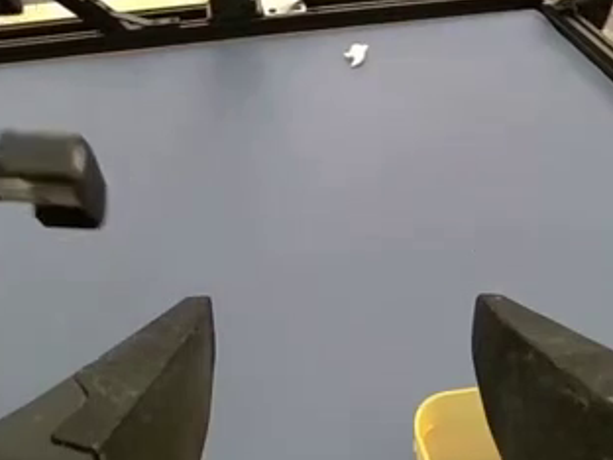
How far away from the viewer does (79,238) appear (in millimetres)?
483

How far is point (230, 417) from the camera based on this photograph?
36.2 centimetres

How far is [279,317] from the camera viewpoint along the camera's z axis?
16.41 inches

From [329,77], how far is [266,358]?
0.36m

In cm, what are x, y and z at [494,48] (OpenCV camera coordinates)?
(20.1, -19.6, 69.2)

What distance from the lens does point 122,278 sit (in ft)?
1.48

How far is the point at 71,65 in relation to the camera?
71.1 cm

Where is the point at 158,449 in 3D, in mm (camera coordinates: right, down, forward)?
(-17, 25, 71)

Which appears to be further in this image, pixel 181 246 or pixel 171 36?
pixel 171 36

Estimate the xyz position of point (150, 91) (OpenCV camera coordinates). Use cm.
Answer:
(-16.3, -14.4, 65.7)

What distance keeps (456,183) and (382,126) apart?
0.10 m

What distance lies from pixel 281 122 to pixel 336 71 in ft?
0.37

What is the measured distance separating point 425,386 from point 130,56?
530 millimetres

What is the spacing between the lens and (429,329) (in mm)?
405

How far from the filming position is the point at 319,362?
388 mm

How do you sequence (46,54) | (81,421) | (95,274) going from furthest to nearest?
(46,54)
(95,274)
(81,421)

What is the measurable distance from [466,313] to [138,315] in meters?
0.21

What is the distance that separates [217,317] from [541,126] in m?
0.34

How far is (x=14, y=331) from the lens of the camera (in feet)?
1.37

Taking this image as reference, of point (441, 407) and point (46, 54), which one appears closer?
point (441, 407)

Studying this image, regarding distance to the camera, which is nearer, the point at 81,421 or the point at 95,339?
the point at 81,421

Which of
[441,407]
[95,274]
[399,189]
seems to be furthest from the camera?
[399,189]

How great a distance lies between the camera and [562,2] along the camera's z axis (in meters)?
0.72
